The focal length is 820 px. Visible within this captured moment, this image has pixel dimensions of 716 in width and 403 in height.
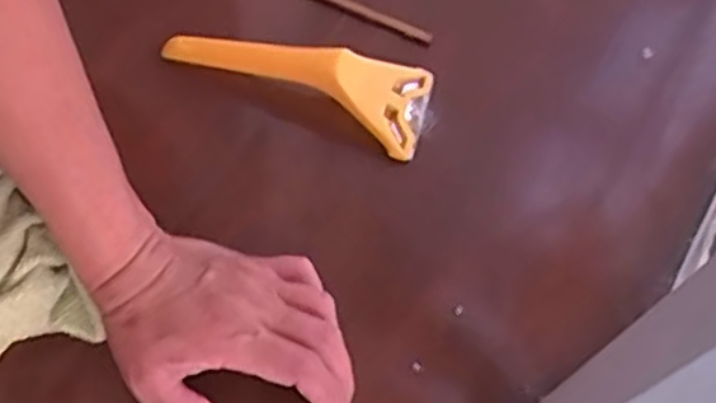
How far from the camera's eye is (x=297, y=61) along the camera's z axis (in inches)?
18.24

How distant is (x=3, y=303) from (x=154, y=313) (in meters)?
0.076

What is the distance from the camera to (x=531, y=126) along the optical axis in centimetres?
82.4

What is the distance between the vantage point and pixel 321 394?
1.222 ft

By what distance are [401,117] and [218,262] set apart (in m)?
0.142

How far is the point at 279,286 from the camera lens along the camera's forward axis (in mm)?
401

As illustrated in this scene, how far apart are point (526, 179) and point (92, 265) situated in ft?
1.701

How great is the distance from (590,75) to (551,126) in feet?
0.214

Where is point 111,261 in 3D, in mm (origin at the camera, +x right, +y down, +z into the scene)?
(-119, 29, 382)

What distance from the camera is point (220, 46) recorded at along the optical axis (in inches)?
18.68

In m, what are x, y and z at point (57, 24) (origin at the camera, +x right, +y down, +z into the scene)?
(-0.133, -0.078, 0.343)

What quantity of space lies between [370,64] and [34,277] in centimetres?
21.9

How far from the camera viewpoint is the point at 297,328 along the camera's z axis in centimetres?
38.3

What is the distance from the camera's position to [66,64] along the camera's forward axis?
13.84 inches

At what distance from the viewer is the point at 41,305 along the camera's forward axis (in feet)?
1.268

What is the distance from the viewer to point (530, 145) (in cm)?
83.1

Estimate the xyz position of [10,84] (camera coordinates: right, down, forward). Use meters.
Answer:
(-0.146, -0.049, 0.325)
